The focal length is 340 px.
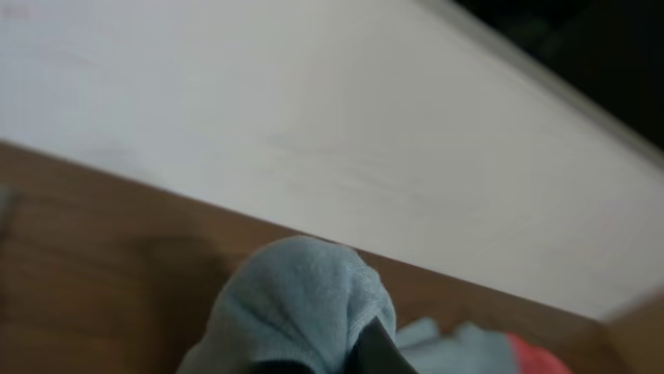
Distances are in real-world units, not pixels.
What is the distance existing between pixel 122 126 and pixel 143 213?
10.9 cm

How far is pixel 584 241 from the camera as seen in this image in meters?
0.624

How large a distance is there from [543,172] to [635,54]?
0.217 m

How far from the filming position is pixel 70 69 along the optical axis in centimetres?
35.0

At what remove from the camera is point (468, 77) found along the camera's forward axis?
0.403 metres

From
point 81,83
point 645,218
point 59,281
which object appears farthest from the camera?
point 645,218

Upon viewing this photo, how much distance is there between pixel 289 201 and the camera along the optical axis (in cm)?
49.4

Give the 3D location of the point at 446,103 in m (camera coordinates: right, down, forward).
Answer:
(0.139, -0.105, 0.419)

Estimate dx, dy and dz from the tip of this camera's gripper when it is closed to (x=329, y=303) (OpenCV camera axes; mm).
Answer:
(0, -8, -21)

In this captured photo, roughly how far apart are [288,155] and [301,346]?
39.1 centimetres

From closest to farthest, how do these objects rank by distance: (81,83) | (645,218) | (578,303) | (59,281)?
1. (59,281)
2. (81,83)
3. (645,218)
4. (578,303)

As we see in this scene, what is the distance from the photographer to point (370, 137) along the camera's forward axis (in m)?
0.438

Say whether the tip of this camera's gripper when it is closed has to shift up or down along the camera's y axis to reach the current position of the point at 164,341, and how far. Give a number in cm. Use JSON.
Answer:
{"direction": "down", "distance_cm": 11.9}

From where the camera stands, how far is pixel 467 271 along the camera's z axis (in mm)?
645

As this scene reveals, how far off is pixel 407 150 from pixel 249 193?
228 millimetres

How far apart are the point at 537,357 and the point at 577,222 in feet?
0.810

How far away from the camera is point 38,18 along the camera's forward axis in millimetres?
320

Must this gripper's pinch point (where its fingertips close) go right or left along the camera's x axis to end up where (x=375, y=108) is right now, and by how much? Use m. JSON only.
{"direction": "right", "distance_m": 0.050}

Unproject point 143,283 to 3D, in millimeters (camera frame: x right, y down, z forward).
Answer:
(-207, 103, 362)

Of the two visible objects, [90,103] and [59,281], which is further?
[90,103]

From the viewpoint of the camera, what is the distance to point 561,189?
532 millimetres

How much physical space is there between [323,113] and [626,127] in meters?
0.479

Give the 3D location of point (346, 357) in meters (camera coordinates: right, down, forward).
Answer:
(0.002, 0.035, 0.069)

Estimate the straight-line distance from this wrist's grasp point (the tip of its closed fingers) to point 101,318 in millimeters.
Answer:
329

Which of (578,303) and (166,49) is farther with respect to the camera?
(578,303)

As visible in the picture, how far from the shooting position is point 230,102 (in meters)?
0.390

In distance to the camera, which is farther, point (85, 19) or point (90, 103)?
point (90, 103)
